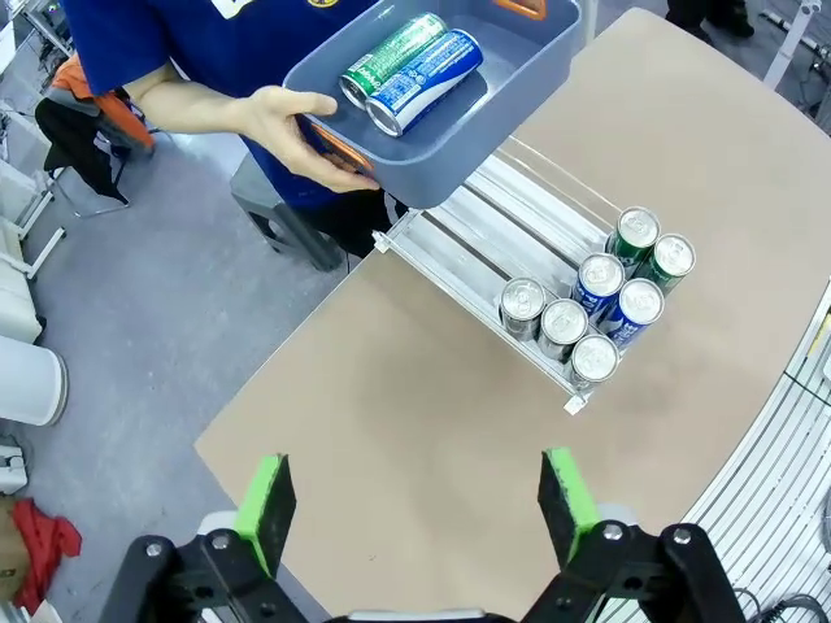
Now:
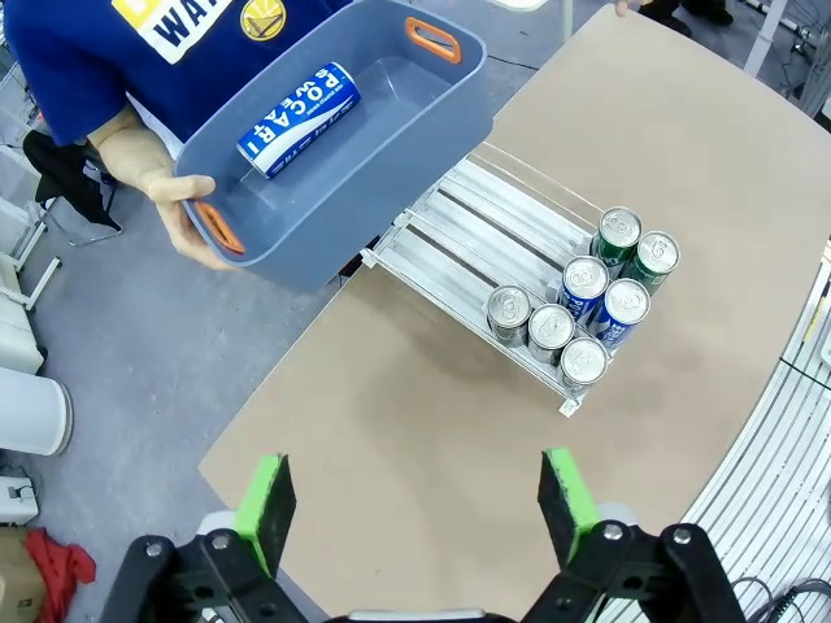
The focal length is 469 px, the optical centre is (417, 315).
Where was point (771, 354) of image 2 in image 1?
[776, 365]
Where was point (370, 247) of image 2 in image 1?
[385, 231]
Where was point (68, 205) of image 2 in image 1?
[76, 176]
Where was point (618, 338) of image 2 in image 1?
[629, 338]
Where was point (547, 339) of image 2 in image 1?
[559, 334]
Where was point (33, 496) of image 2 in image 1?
[22, 466]
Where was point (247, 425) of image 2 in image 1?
[248, 404]
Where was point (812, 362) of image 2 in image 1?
[814, 378]
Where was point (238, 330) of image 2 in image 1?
[240, 310]
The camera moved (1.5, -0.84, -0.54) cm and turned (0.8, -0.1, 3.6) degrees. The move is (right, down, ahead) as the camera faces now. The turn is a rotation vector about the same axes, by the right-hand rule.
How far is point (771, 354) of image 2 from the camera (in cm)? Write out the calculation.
Match in image 1: (776, 365)
Lens distortion: too large to triangulate
Depth ≈ 54.1 cm
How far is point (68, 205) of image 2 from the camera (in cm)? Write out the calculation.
Match in image 1: (76, 176)
Lens distortion: too large to triangulate
Depth ≈ 216.6 cm
